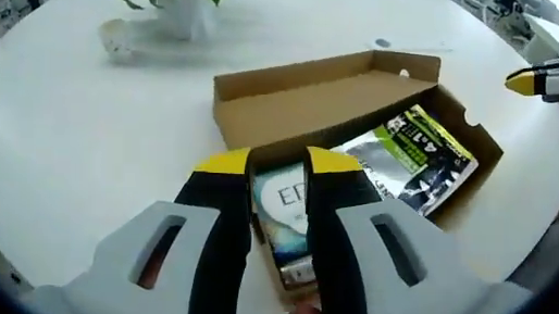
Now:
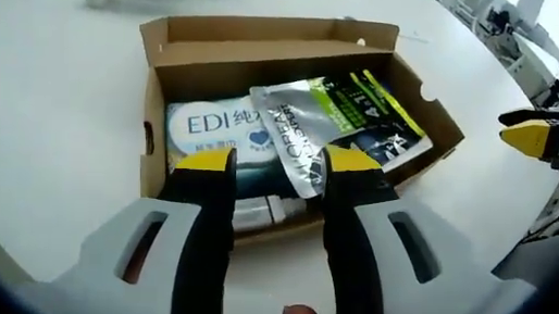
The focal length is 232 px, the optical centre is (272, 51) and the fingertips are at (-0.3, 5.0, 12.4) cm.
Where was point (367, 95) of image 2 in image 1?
[422, 131]
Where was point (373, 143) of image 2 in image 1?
[435, 176]
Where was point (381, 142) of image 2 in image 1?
[441, 173]
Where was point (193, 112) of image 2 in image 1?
[281, 184]
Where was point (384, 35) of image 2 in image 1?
[427, 67]
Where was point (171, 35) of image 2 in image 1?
[224, 93]
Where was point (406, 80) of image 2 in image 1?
[451, 109]
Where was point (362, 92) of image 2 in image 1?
[418, 130]
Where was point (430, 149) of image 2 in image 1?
[476, 168]
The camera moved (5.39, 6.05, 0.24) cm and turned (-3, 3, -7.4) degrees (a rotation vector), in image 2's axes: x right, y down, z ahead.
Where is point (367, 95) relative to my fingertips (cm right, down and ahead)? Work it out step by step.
Match in image 1: (422, 131)
Lens distortion: too large to triangulate
Estimated depth ≈ 24.4 cm
Right of the camera ≈ 10.8 cm
Down from the camera ≈ 5.0 cm
Offset = (right, down, depth) - fingertips = (10.8, 5.0, 24.4) - (-0.3, 5.0, 12.4) = (11.1, 0.0, 12.0) cm
Is that point where the fingertips would close? no
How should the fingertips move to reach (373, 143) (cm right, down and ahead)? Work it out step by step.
Match in image 1: (435, 176)
Lens distortion: too large to triangulate
Estimated depth ≈ 18.6 cm
Right of the camera ≈ 9.3 cm
Down from the camera ≈ 8.5 cm
Offset = (right, down, depth) - fingertips = (9.3, 8.5, 18.6) - (-0.3, 5.0, 12.4) = (9.6, 3.5, 6.2) cm
Is that point where the fingertips would close? no
